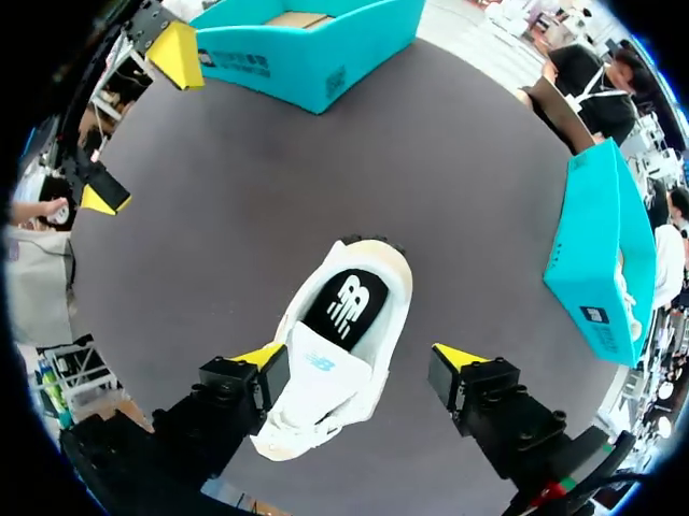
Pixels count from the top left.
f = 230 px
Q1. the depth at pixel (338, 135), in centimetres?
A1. 26.2

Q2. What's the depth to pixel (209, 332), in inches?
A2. 9.4

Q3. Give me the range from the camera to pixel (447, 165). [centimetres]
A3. 26.8

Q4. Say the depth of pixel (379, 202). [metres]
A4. 0.260

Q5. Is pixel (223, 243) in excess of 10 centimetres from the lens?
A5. yep

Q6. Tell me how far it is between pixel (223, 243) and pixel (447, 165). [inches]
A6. 12.2

